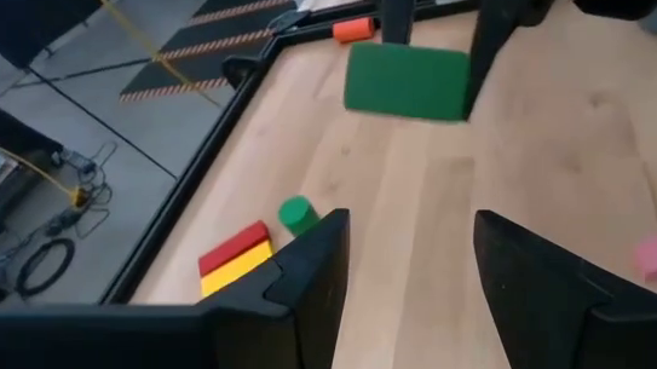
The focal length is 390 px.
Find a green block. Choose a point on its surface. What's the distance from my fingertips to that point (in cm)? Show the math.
Where the fingertips would meet: pixel (413, 233), depth ~ 11.0 cm
Green block: pixel (297, 214), depth ~ 33.2 cm
Ahead = object depth - fingertip depth = 33.2 - 11.0 = 22.2 cm
Right of the fingertips ~ -7.8 cm
Down from the fingertips ~ 2.3 cm
Straight-line distance = sqrt(ahead**2 + right**2 + down**2) = sqrt(22.2**2 + (-7.8)**2 + 2.3**2) = 23.6 cm
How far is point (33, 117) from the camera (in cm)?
337.8
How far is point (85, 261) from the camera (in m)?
1.883
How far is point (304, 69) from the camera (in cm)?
61.4
